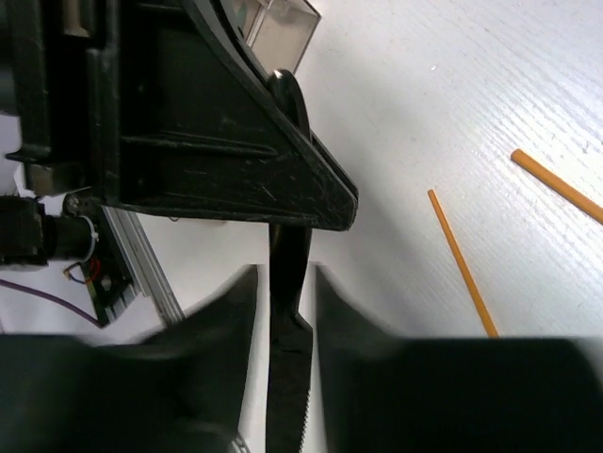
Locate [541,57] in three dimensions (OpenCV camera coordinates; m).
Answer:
(0.155, -0.113, 0.236)

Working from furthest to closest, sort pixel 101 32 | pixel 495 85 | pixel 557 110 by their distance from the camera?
pixel 495 85, pixel 557 110, pixel 101 32

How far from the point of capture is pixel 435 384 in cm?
3.1

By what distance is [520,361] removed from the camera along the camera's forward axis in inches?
1.29

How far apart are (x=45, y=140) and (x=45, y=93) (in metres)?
0.013

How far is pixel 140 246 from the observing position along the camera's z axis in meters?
0.471

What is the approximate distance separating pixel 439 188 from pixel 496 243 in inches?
2.15

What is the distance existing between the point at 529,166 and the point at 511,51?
0.264 feet

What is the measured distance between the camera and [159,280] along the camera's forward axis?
0.446 m

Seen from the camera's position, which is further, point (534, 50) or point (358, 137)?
point (358, 137)

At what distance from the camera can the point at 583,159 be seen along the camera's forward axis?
0.725 ft

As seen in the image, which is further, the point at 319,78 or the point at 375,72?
the point at 319,78

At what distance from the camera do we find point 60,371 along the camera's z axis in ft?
0.105

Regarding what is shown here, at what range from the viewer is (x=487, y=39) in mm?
254

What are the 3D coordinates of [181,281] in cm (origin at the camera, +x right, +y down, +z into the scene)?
(-13.8, 5.7, 42.4)

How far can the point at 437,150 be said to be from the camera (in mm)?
270

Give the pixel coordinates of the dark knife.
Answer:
(287, 369)

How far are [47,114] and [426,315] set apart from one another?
9.87 inches
